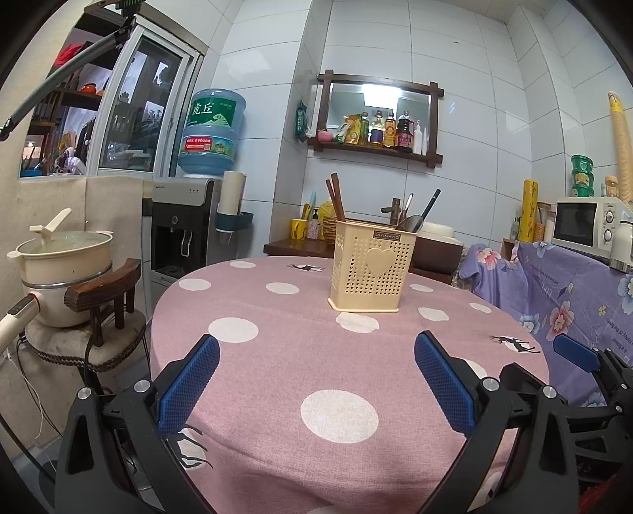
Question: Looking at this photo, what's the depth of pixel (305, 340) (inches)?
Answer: 12.2

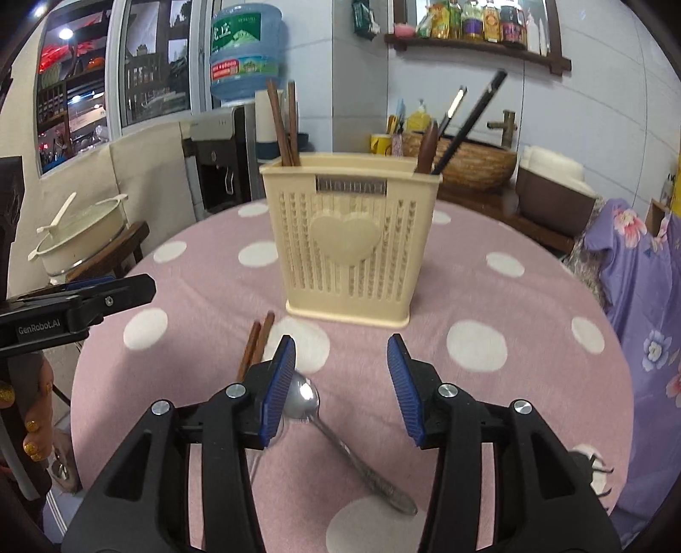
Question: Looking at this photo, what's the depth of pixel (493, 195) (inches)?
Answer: 25.7

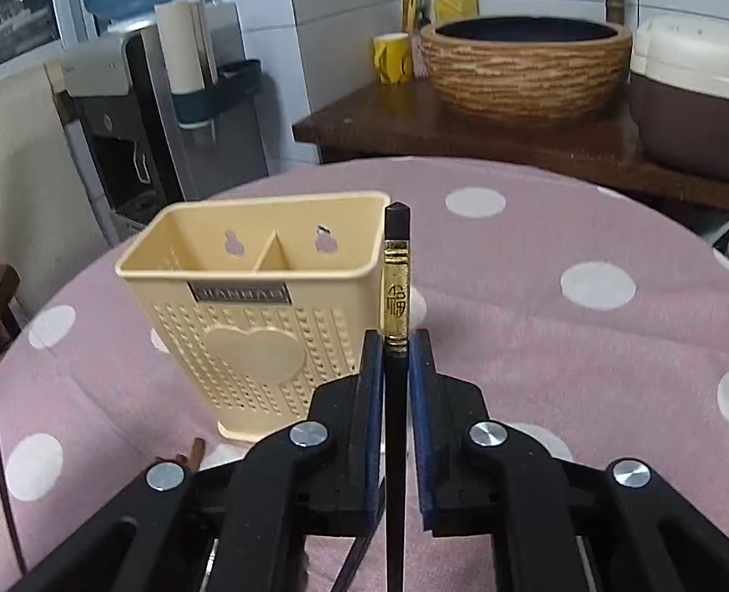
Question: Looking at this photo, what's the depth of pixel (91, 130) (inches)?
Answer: 34.1

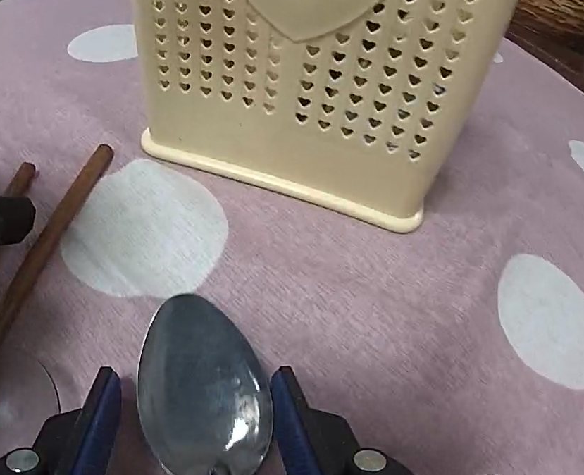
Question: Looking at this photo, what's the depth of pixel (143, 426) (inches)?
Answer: 4.1

